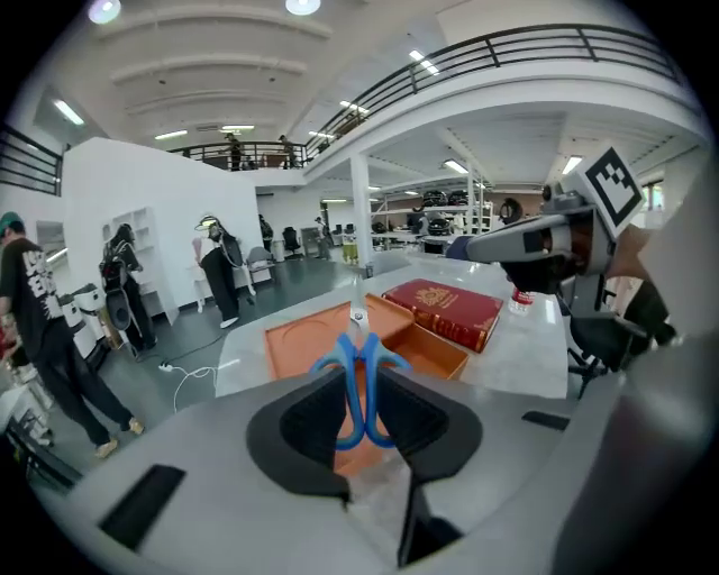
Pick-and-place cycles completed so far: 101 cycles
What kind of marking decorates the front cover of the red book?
A gold crest-like emblem

What distance is there between the container at (x=296, y=346) and the surface at (x=385, y=233)?
approx. 3.43 m

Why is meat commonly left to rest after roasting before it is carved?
Resting allows the juices to redistribute so that the meat stays moist when carved.

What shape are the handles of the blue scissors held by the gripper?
The handles are shaped like elongated loops.

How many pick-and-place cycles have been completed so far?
101 cycles

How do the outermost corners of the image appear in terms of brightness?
Dark, almost black

Depth to the surface at (x=385, y=233), please.
approx. 3.39 m

